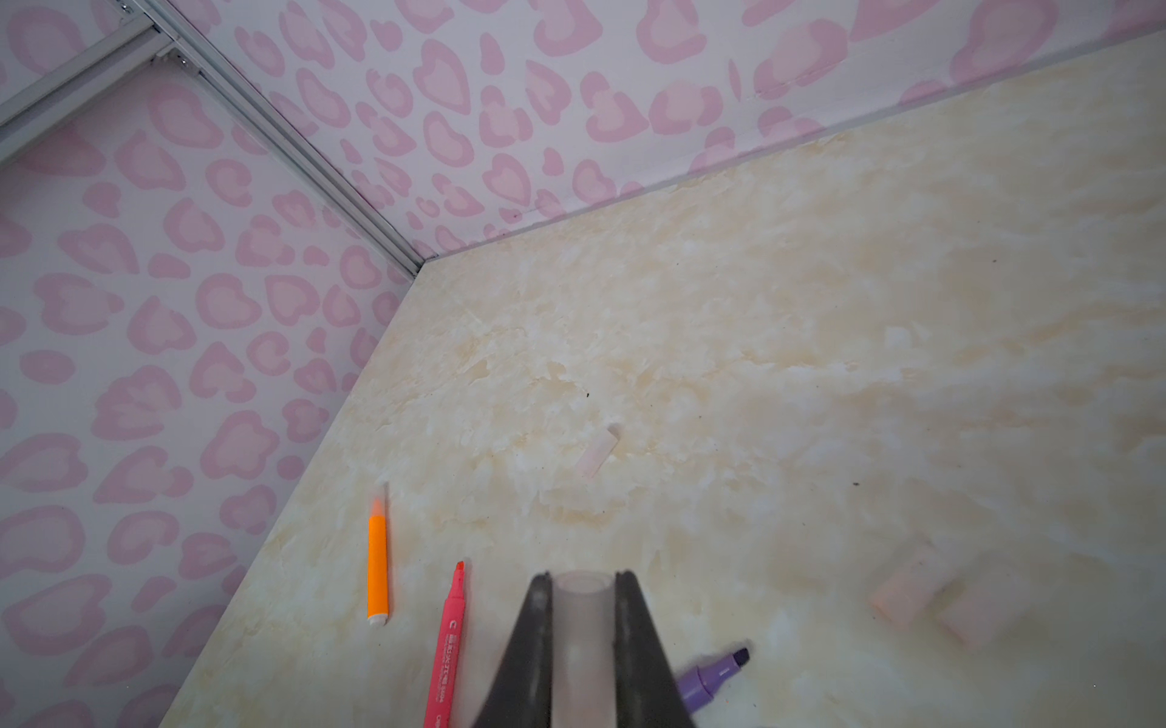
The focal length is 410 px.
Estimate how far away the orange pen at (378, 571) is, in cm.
38.8
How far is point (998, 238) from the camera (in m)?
0.252
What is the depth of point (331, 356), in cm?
66.5
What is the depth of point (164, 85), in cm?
51.5
